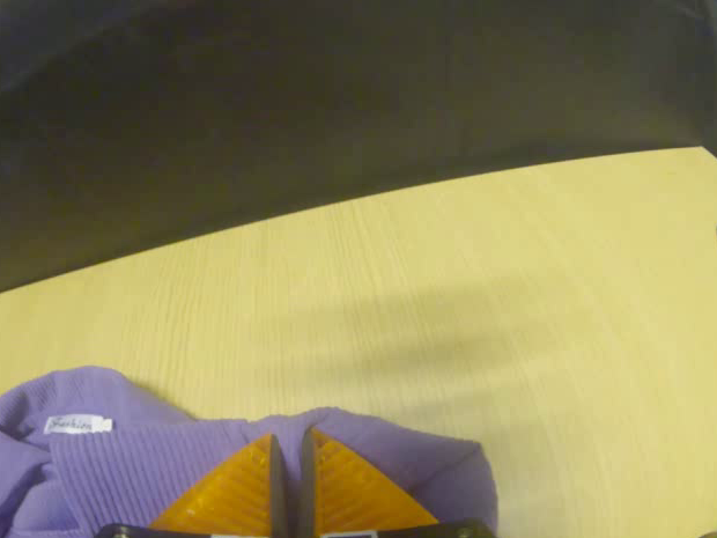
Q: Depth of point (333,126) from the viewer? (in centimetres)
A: 21.9
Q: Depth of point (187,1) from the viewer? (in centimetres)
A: 13.2
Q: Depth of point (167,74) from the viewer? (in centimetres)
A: 16.4
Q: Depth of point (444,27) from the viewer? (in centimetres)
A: 17.4
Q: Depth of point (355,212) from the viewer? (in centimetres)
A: 25.8
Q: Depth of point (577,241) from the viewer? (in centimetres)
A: 20.9
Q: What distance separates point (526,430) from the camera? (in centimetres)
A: 13.8
